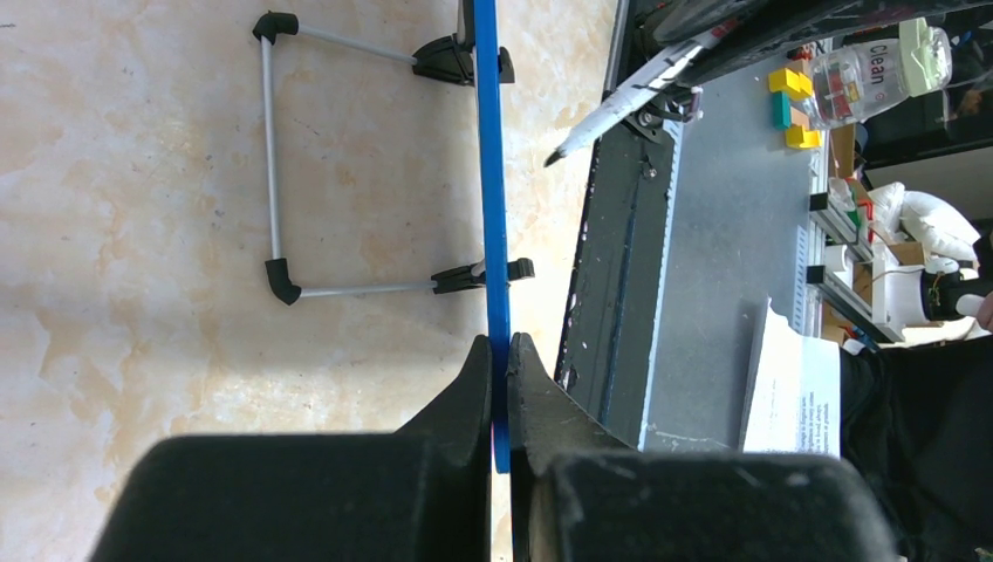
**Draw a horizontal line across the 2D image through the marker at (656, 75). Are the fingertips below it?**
yes

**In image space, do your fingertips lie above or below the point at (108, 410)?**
above

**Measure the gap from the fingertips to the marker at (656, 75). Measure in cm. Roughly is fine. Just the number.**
10

